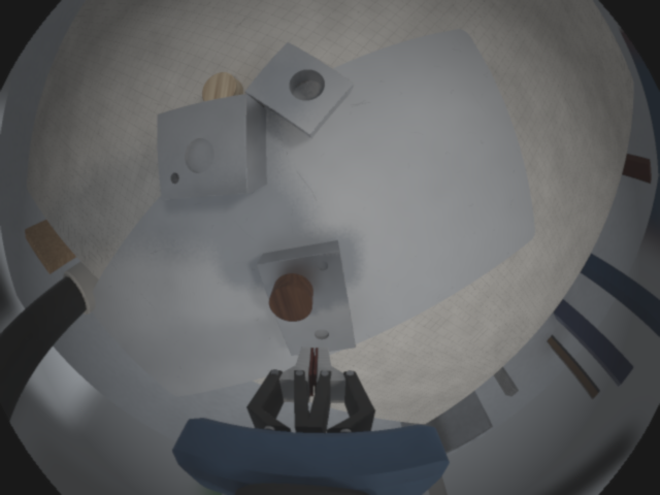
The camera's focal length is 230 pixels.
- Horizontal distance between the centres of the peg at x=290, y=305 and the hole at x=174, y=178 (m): 0.134
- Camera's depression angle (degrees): 68
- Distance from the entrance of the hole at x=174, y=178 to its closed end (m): 0.008
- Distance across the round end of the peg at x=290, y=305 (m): 0.037
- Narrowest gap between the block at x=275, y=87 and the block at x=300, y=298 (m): 0.094
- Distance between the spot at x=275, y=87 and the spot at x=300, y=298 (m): 0.165
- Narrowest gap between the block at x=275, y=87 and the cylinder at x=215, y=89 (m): 0.012
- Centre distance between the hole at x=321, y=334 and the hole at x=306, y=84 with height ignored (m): 0.225
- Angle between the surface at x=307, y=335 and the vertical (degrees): 90
